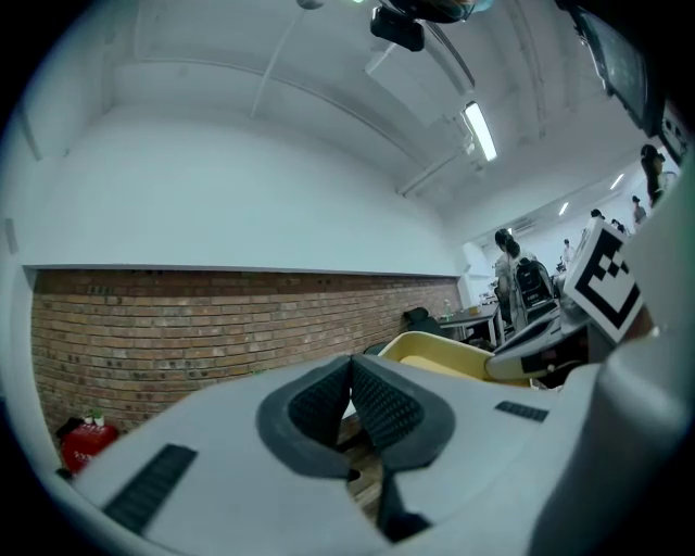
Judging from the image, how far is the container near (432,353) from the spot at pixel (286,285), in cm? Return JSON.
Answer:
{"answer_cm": 104.9}
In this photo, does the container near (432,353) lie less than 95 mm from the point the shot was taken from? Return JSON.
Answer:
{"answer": false}
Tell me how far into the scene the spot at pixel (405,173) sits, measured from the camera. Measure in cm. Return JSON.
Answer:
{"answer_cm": 241.4}
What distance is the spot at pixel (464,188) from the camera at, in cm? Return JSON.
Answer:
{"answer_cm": 300.1}
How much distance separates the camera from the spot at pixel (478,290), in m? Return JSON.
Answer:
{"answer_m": 3.565}
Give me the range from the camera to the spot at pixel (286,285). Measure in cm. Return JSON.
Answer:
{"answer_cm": 109.3}
